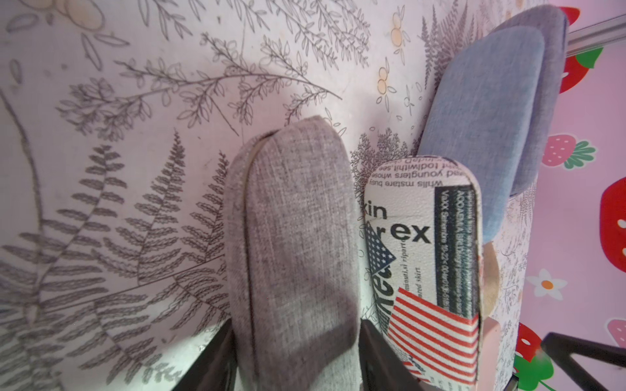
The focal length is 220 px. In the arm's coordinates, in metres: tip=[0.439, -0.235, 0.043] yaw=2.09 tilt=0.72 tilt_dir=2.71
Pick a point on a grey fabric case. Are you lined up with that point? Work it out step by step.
Grey fabric case: pixel (290, 207)
Spot straight below the gripper: (305, 326)
Offset right in the image ≈ -0.011 m
Offset up in the image ≈ 0.049 m
Image right, in the arm's axes = (cos(yaw), sin(yaw)) = (cos(2.09), sin(2.09)) = (-0.496, 0.868)
Image up, in the arm's axes = (-sin(yaw), cos(yaw)) = (-0.868, -0.496)
Move = offset right × image right + offset up × image up = -0.011 × (-0.496, 0.868) + 0.049 × (-0.868, -0.496) = (-0.037, -0.034) m
Target = tip + move = (0.439, -0.235) + (-0.037, -0.034) = (0.402, -0.269) m
Length of the move = √((-0.037)² + (-0.034)²) = 0.050 m
Lined up (within 0.02 m)? 0.050 ≥ 0.02, so no
